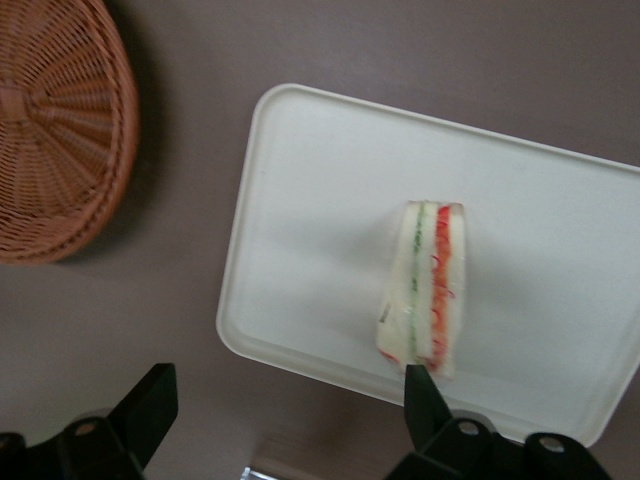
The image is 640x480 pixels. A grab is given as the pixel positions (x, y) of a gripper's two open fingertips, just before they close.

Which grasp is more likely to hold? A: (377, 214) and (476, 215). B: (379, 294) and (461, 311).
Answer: B

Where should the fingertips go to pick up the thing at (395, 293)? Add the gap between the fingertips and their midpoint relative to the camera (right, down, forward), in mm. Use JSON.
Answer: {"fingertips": [[374, 283], [471, 296]], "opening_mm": 74, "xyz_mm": [78, 35, 303]}

